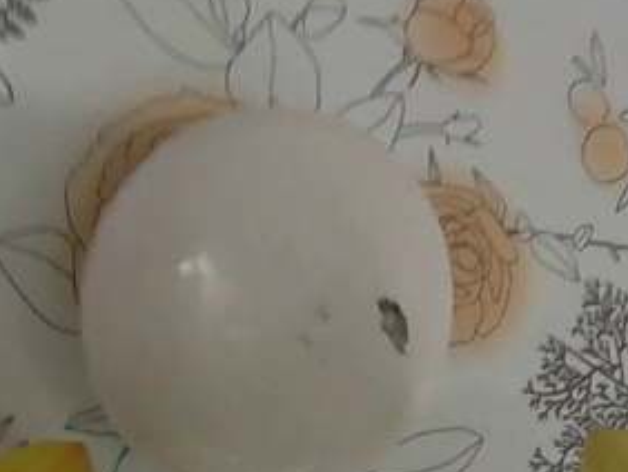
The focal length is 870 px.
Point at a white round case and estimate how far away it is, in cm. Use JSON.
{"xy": [266, 310], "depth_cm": 10.2}
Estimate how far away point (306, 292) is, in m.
0.10
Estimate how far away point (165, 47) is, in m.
0.12
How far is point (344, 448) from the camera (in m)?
0.11
